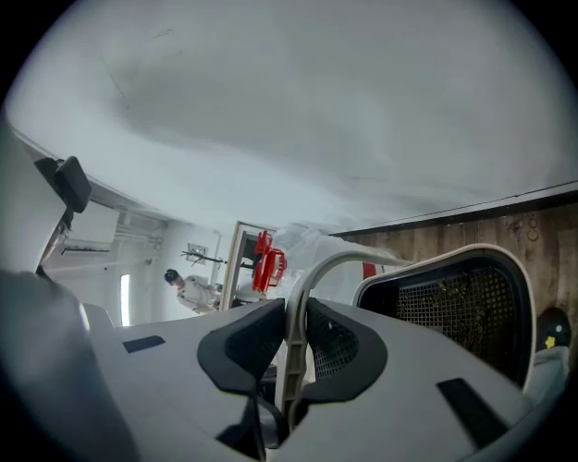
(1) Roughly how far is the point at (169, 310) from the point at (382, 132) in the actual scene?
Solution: It comes to 4381 mm.
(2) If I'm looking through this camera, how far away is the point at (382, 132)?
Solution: About 151 mm from the camera.
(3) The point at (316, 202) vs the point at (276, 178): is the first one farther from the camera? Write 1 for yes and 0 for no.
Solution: 1
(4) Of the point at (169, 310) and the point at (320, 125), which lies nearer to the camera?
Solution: the point at (320, 125)
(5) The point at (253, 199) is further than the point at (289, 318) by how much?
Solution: The point at (253, 199) is farther by 466 mm.
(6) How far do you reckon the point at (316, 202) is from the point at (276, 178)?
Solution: Just about 174 mm.
